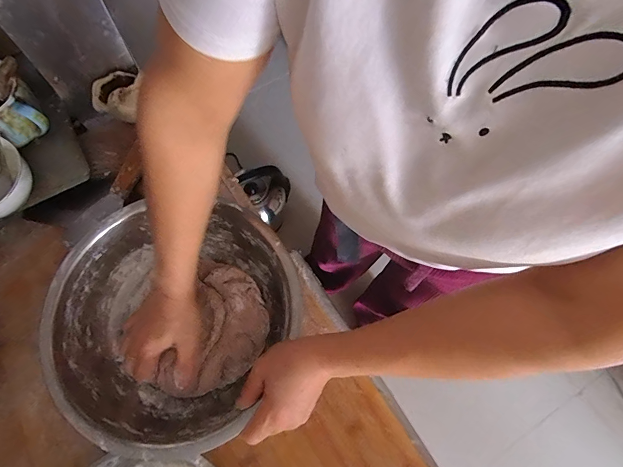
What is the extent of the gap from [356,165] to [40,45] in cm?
51.8

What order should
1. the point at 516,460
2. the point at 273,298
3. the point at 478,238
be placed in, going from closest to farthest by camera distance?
the point at 478,238 < the point at 273,298 < the point at 516,460

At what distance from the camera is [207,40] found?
0.23m

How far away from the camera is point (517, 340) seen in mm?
283

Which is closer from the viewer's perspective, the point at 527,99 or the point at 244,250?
the point at 527,99

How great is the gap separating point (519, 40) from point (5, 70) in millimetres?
512

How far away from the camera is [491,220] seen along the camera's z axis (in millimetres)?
231

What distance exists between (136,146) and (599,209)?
54.0cm

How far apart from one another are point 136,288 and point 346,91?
0.43 metres

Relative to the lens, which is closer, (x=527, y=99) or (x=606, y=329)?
(x=527, y=99)

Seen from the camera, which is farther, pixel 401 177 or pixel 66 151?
pixel 66 151

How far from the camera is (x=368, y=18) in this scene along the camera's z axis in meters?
0.20

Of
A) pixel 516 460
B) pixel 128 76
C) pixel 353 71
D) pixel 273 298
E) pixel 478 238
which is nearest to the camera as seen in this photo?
pixel 353 71

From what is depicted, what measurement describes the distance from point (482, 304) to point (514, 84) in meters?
0.18

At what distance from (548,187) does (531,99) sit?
0.04m

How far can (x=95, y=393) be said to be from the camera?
41.4cm

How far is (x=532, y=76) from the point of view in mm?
185

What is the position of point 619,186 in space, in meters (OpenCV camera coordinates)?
(0.140, -0.022, 0.184)

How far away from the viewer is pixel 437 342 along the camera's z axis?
32.0 centimetres

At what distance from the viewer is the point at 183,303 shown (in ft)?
1.34

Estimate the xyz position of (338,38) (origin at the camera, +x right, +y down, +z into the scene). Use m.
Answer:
(0.014, -0.107, 0.203)

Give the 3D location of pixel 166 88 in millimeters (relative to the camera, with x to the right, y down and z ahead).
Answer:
(-114, -114, 276)

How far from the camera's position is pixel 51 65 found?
1.676 feet
